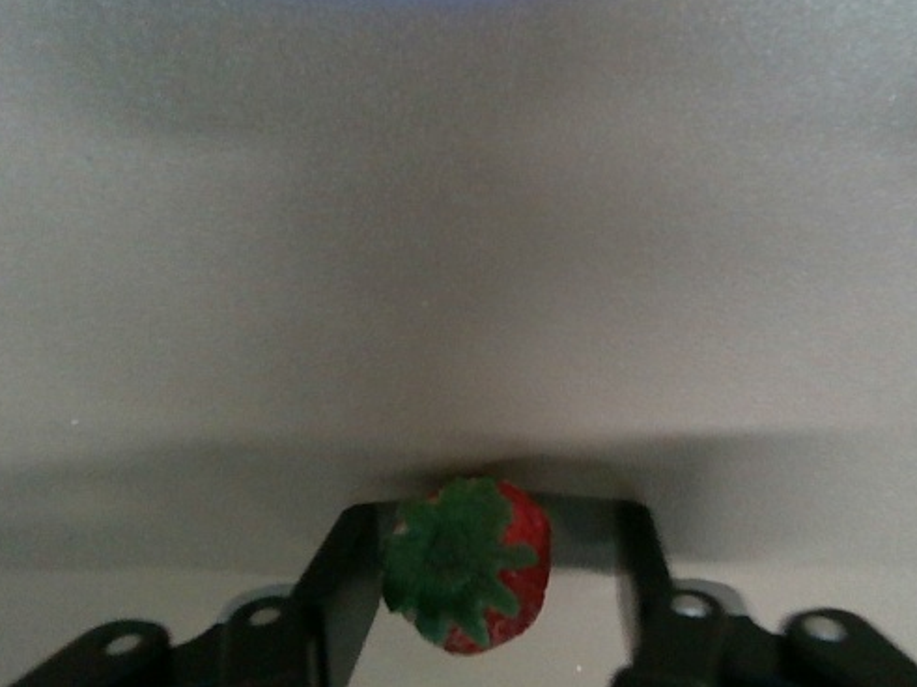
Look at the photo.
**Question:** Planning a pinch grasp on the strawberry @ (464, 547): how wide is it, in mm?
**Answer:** 31

